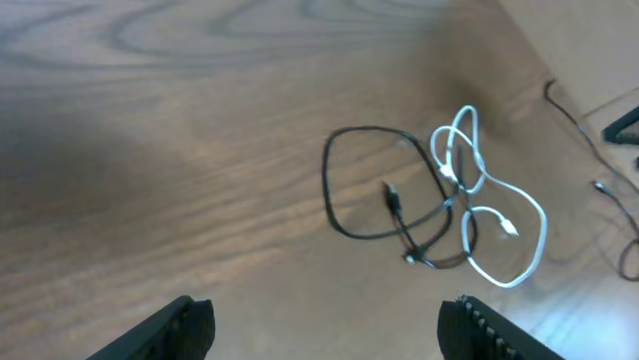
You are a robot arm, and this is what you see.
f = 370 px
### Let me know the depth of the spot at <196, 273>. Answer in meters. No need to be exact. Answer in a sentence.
Relative to the camera, the spot at <196, 273> sits at a depth of 0.29 m.

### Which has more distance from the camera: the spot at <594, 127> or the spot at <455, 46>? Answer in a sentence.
Out of the spot at <455, 46> and the spot at <594, 127>, the one further from the camera is the spot at <594, 127>.

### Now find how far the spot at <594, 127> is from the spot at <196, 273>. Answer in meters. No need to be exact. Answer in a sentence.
As the crow flies, the spot at <196, 273> to the spot at <594, 127> is 0.84 m.

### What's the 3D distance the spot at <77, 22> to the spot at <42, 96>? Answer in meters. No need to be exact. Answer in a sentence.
As the crow flies, the spot at <77, 22> to the spot at <42, 96> is 0.09 m.

